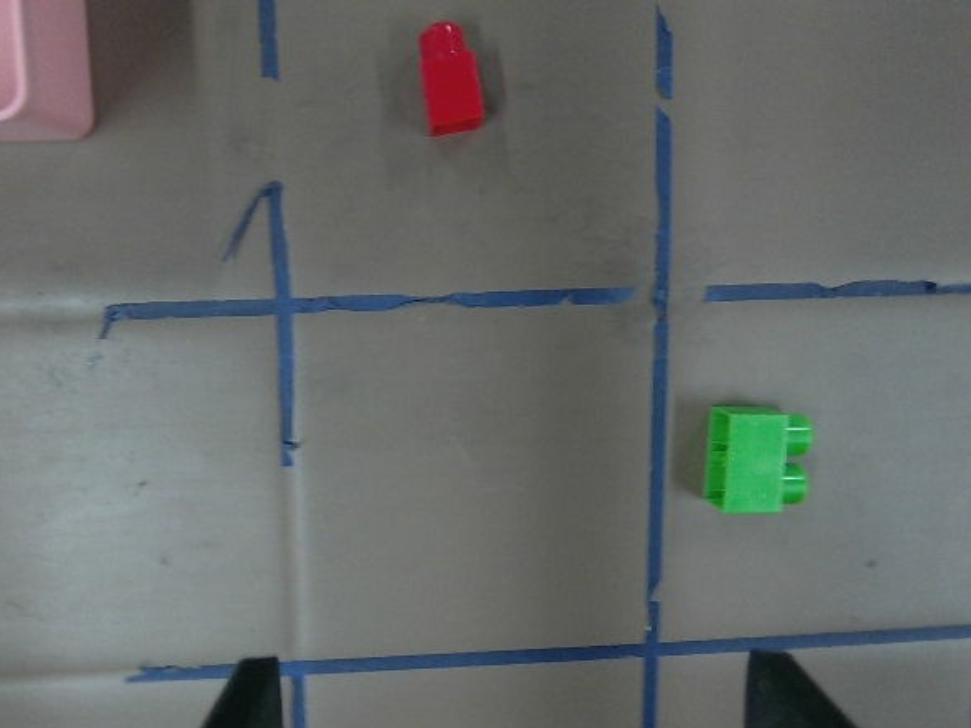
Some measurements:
alignment offset from the gripper axis to the red block at pixel x=455, y=107: Left by 1.2 cm and up by 19.6 cm
TCP to the red block at pixel x=455, y=107 along tool axis: 29.3 cm
